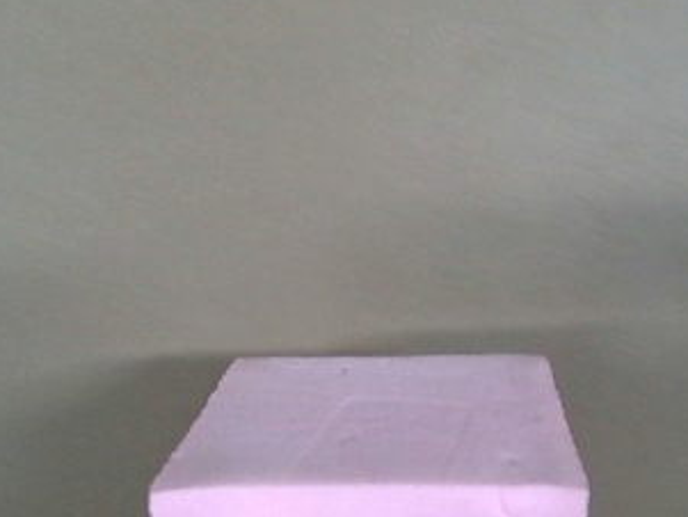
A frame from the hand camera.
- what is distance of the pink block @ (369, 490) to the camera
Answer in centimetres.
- The pink block @ (369, 490) sits about 12.7 centimetres away.
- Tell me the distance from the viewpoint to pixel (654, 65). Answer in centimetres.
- Pixel (654, 65) sits about 24.3 centimetres away.
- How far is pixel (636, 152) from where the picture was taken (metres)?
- It's 0.244 metres away.
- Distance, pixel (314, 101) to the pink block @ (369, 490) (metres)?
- Somewhere around 0.132 metres.
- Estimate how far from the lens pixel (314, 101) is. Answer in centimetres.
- Somewhere near 23.6 centimetres.
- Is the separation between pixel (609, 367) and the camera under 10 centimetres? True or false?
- false
